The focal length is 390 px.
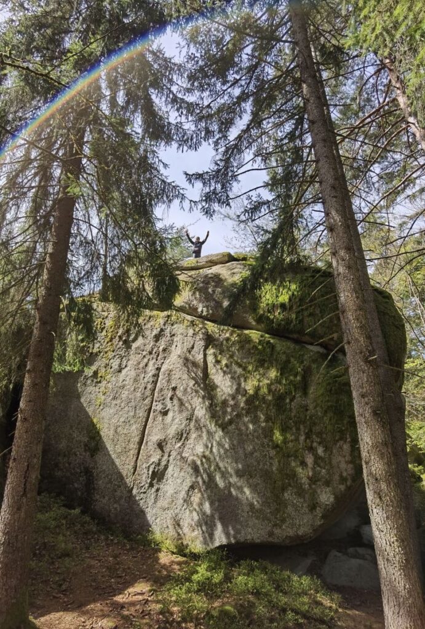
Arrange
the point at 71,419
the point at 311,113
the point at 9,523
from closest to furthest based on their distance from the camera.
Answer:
the point at 9,523 → the point at 311,113 → the point at 71,419

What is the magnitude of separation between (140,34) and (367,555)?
983cm

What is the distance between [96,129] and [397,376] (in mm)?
6772

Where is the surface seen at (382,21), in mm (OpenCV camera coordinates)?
(2064, -3551, 4719)

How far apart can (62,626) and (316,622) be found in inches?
129

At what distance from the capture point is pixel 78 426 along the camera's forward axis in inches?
338

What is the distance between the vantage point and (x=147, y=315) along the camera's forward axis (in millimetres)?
8945

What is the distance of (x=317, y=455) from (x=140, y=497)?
11.5 ft

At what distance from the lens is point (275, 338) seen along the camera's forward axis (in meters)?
7.85

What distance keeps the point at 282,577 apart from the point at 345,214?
5.58 m

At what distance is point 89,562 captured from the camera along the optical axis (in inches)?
249

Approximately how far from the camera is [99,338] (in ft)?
30.3

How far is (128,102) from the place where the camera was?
25.4 ft

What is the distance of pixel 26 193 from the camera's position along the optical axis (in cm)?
627

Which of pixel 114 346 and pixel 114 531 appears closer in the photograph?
pixel 114 531

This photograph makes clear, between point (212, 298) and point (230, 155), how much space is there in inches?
117

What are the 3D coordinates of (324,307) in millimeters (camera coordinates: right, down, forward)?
(2229, -141, 7754)

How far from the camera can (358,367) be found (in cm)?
480

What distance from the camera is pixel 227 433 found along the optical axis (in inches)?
284

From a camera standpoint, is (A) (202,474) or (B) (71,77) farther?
(A) (202,474)

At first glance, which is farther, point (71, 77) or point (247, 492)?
point (247, 492)

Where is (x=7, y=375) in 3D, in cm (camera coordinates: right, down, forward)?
(-344, 103, 652)

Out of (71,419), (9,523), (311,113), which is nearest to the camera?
(9,523)
